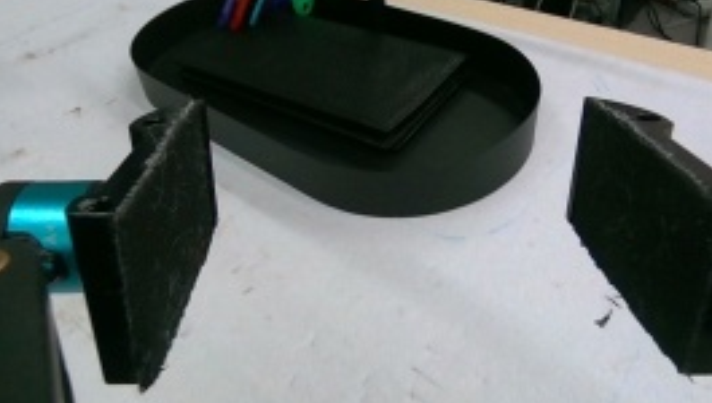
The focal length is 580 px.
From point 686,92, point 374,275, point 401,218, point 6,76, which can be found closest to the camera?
point 374,275

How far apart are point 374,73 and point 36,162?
0.218m

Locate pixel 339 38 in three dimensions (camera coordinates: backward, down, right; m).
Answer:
(-0.396, -0.112, -0.011)

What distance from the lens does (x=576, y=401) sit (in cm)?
21.4

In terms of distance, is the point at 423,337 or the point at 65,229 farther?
the point at 423,337

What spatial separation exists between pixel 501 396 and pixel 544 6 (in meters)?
1.584

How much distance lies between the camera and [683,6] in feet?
5.655

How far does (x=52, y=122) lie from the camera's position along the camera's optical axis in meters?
0.390

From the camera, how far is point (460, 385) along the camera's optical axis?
22.3 centimetres

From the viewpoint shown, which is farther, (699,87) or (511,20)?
(511,20)

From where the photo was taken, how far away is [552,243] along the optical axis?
10.63 inches

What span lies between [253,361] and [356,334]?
43 millimetres

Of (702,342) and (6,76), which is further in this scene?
(6,76)

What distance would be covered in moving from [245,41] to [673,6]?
175.7cm

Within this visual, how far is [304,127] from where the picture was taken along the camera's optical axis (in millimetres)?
351

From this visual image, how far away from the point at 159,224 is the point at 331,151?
0.813ft

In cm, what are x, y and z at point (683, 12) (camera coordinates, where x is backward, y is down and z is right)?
(-171.4, -56.4, 97.4)

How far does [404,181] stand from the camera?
274 millimetres

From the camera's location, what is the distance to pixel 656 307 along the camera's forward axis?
89mm

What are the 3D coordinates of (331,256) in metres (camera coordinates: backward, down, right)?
(-0.277, 0.026, -0.012)

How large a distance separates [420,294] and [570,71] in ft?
0.674

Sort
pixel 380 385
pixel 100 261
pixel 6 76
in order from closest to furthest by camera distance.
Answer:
pixel 100 261, pixel 380 385, pixel 6 76

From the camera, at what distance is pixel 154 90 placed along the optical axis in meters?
0.370
